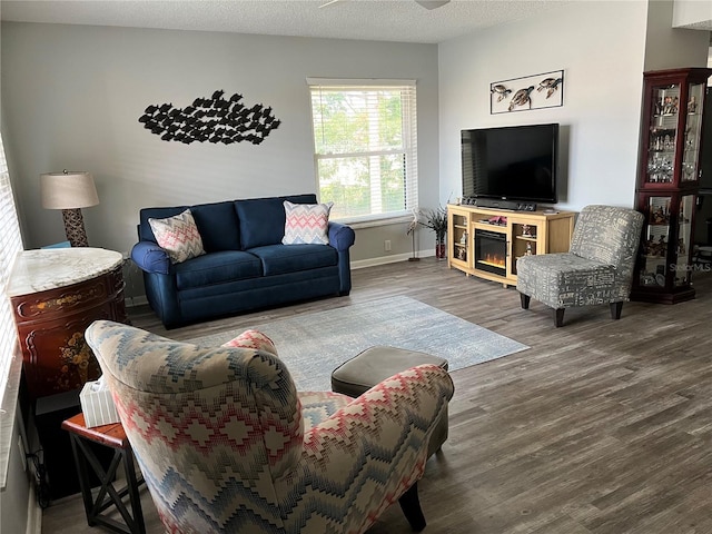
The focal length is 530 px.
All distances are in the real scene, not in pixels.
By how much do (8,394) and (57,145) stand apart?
3219mm

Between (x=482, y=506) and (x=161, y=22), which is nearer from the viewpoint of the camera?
(x=482, y=506)

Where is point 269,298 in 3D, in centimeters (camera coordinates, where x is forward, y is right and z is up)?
(466, -75, -28)

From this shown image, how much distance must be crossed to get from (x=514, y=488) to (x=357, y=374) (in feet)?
2.59

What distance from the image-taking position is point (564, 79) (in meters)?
4.77

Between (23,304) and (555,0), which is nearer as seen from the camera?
(23,304)

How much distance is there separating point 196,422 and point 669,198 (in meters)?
4.25

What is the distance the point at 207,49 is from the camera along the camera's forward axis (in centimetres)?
498

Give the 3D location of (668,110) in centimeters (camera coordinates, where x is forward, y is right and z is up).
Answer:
(413, 242, 121)

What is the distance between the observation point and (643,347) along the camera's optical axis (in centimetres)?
349

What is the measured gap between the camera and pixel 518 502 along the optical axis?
2.09 m

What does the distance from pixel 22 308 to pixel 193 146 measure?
3183 millimetres

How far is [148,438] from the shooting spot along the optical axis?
1.29 m

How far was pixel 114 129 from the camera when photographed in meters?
4.75

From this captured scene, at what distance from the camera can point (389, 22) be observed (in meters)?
4.93

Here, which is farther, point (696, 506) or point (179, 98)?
point (179, 98)

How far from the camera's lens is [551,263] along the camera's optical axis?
4.12 m

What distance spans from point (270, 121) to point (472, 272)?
2567mm

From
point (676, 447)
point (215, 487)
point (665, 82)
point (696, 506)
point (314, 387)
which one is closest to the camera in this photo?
point (215, 487)

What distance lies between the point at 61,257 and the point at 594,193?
13.6 feet

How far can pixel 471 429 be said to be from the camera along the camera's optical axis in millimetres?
2619

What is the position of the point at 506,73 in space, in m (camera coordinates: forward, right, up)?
(5.34, 1.51, 1.94)

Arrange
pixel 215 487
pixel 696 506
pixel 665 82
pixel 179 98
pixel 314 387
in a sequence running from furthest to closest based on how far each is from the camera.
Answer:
pixel 179 98 > pixel 665 82 > pixel 314 387 > pixel 696 506 > pixel 215 487
